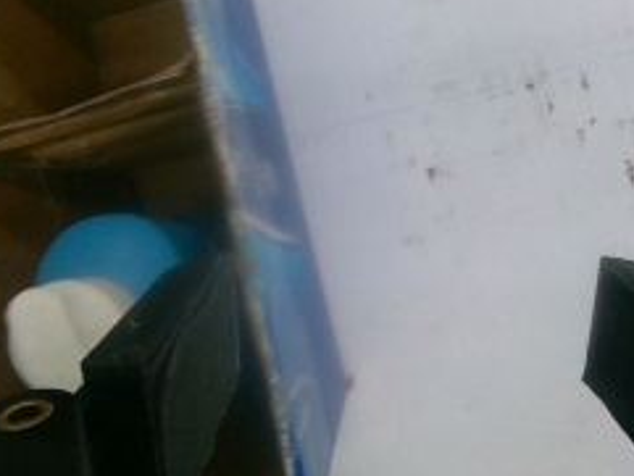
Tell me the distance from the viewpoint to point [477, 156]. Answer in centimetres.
Looks like 33.2 cm.

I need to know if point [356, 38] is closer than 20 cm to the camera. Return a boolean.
False

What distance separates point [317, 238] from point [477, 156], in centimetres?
Close to 10.6 cm.

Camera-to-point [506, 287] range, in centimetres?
It's 33.4 cm away.

